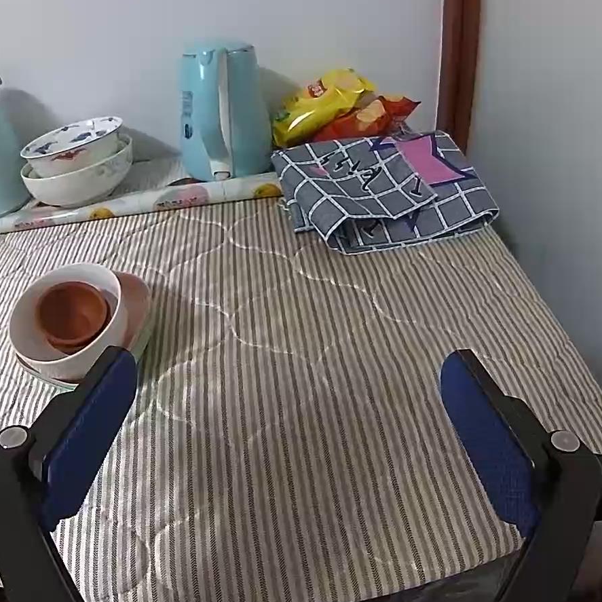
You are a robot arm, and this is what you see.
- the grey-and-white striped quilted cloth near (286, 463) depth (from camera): 0.299 m.
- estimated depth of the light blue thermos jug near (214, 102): 0.509 m.
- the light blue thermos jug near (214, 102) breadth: 0.127 m.
